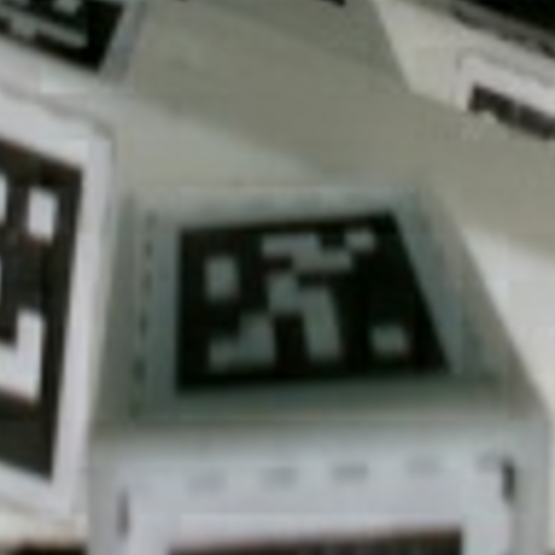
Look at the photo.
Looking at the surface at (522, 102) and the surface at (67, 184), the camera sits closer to the surface at (67, 184).
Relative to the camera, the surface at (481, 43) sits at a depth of 17.8 centimeters.
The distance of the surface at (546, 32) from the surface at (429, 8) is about 2.9 centimeters.
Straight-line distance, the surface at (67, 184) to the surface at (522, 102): 10.5 centimeters.
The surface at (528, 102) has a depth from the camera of 18.0 centimeters.
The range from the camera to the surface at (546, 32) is 19.1 centimeters.
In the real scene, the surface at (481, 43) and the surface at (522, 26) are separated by 1.6 centimeters, point to point.
